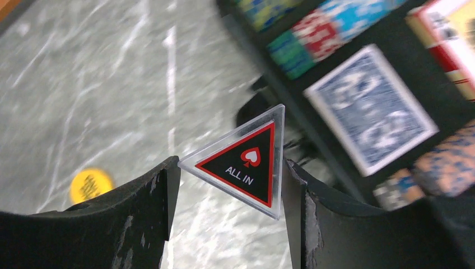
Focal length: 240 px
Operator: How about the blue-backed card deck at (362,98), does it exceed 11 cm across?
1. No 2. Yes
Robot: 1.
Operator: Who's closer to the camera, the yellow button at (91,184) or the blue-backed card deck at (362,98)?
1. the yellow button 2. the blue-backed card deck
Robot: 2.
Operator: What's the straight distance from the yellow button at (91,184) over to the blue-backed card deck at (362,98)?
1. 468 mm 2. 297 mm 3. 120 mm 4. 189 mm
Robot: 2.
